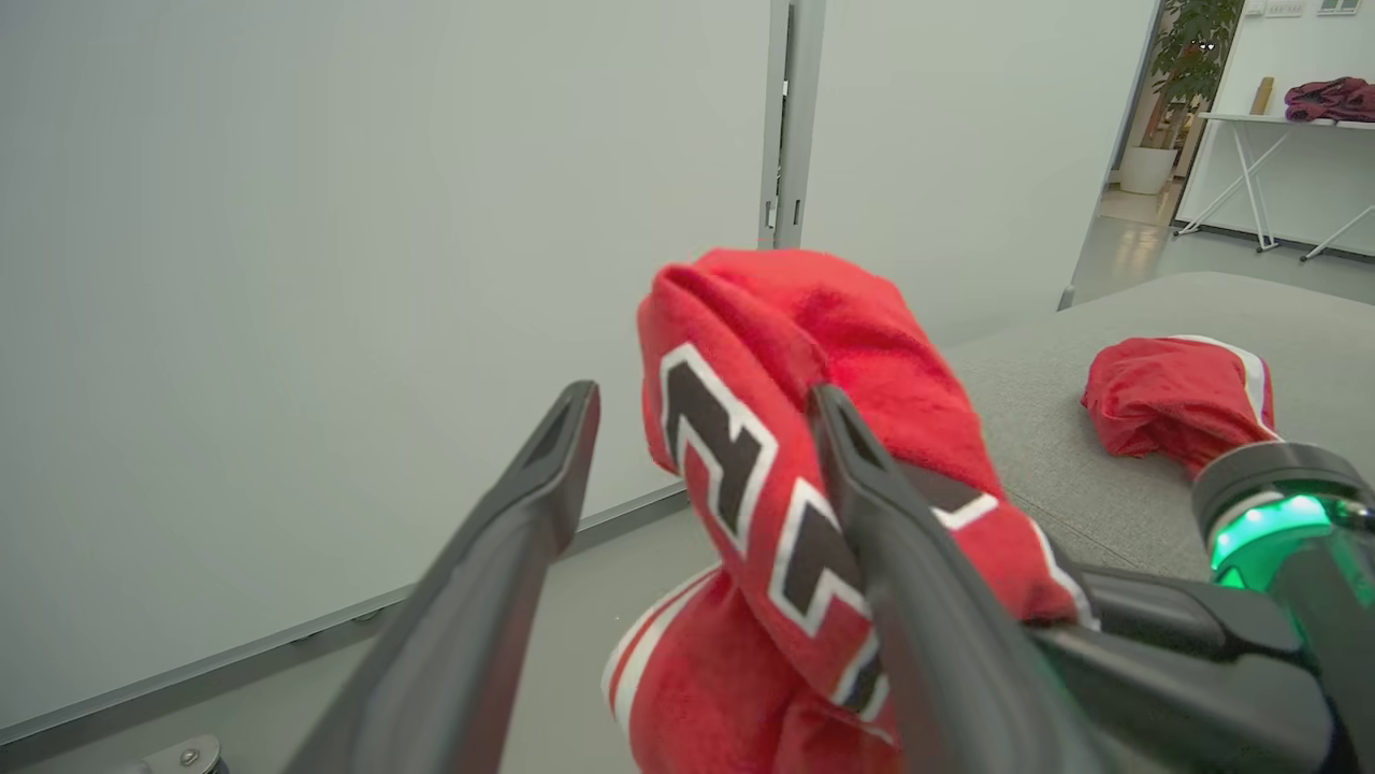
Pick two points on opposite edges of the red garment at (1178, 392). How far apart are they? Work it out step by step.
Physical span: about 10.6 cm
Opposite edges: (1177, 336), (1181, 462)
Apparent span = sqrt((1181 - 1177)^2 + (462 - 336)^2) = 126 px
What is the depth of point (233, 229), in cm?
42.2
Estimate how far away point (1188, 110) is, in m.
3.383
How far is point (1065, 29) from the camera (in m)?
0.903
